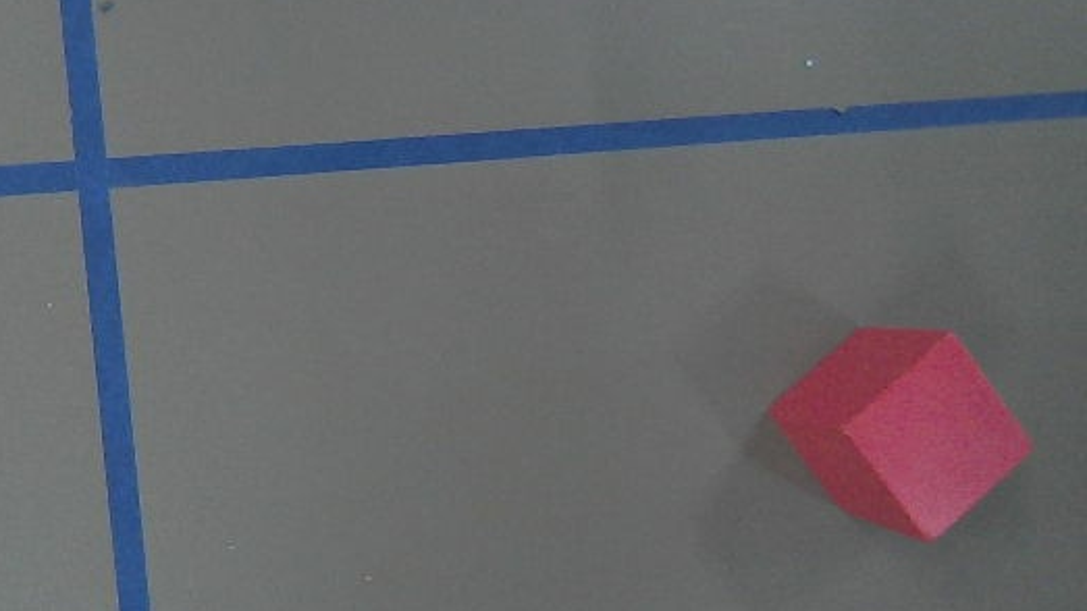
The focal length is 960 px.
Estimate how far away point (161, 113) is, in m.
0.338
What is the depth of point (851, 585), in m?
0.374
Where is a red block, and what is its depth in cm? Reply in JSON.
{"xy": [900, 422], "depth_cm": 32.2}
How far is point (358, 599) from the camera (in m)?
0.348
